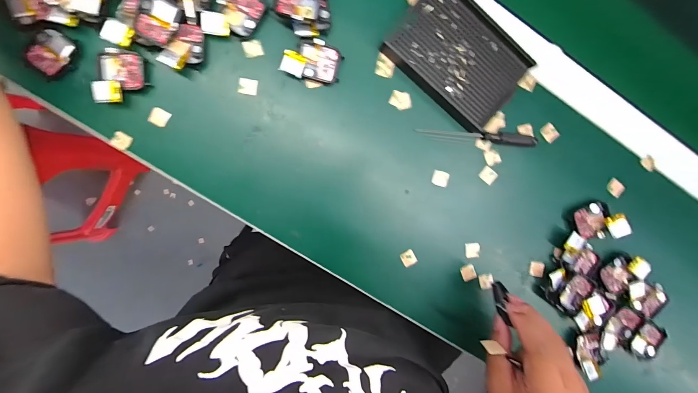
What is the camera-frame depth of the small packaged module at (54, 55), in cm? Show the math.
Edges: (32, 39), (69, 64)
Physical size parallel to the image plane ≈ 4.2 cm
Apparent size = √((69 − 32)² + (64 − 39)²) = 45 px
Focal length ≈ 320 px
Depth = focal length × physical size ÷ apparent size = 320 × 4.2 ÷ 45 = 29.9 cm
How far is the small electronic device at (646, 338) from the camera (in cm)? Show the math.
Edges: (657, 325), (637, 357)
Physical size parallel to the image plane ≈ 4.5 cm
Apparent size = √((657 − 637)² + (357 − 325)²) = 38 px
Depth = focal length × physical size ÷ apparent size = 320 × 4.5 ÷ 38 = 37.9 cm
